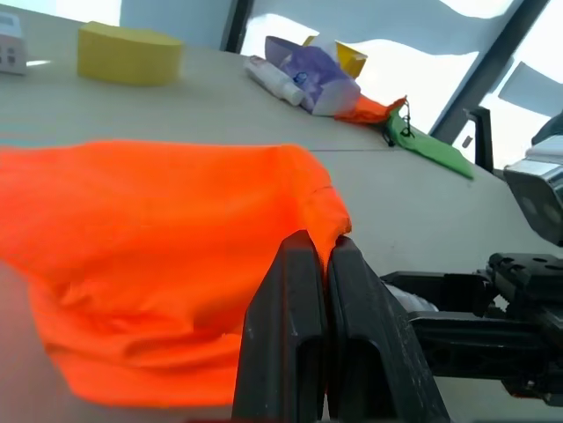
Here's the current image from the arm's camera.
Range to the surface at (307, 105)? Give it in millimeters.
547 millimeters
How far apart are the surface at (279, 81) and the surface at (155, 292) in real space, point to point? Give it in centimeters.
47.6 centimeters
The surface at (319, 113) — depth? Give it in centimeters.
55.6 centimeters
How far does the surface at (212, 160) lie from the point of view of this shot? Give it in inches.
5.4 inches
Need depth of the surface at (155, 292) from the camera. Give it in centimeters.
13.5 centimeters
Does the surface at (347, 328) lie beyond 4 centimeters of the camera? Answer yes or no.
yes
